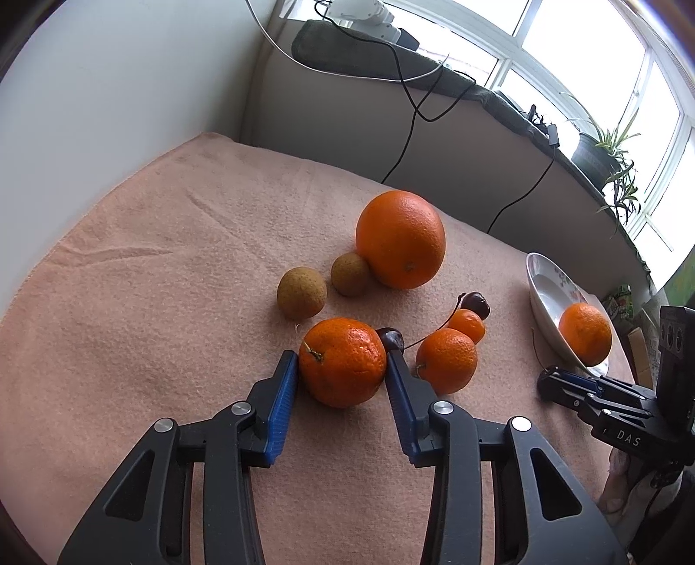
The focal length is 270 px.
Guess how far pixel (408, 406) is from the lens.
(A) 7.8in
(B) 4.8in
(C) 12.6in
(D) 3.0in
D
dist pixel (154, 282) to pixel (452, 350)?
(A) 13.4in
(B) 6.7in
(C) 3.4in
B
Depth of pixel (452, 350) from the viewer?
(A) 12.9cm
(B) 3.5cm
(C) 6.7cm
A
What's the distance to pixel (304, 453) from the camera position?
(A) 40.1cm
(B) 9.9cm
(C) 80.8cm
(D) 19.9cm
B
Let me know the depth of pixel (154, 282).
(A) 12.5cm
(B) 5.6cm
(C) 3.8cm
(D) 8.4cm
A
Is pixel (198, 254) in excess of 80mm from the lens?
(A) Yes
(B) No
A
